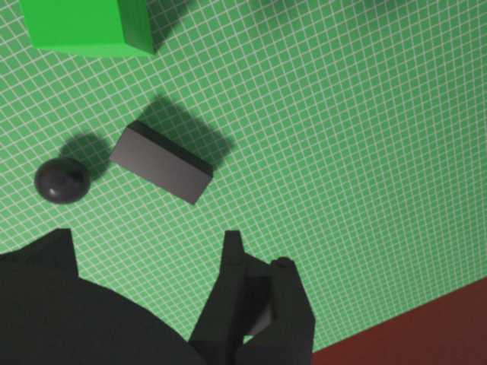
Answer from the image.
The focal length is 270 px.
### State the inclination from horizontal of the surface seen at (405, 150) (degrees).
About 0°

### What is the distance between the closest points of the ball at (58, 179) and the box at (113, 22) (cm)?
About 8.6 cm

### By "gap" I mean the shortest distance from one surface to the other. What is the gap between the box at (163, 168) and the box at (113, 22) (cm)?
About 5.2 cm

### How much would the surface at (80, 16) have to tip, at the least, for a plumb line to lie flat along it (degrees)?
About 90°

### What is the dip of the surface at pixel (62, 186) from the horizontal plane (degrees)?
About 23°

